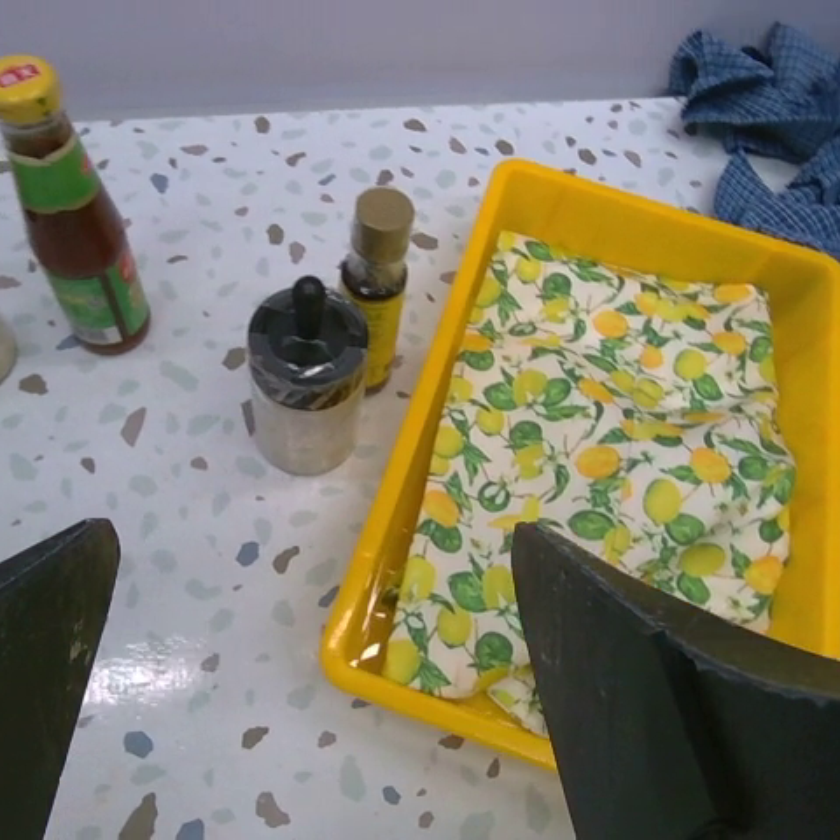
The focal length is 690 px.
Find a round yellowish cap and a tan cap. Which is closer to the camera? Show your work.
Round yellowish cap: at (21, 91), depth ≈ 29.5 cm
Tan cap: at (384, 210), depth ≈ 32.6 cm
Compare the depths: 29.5 < 32.6
Answer: round yellowish cap
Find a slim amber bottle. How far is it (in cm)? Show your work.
Pixel: (77, 231)
Opposite edges: (25, 221), (102, 187)
Size in the image = √((102 − 25)² + (221 − 187)²) = 84 px
Real size ≈ 4.4 cm
Distance = focal length × real size ÷ size in the image = 690 × 4.4 ÷ 84 = 36.1 cm
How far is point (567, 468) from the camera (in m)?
0.391
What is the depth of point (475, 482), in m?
0.398
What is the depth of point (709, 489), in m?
0.366
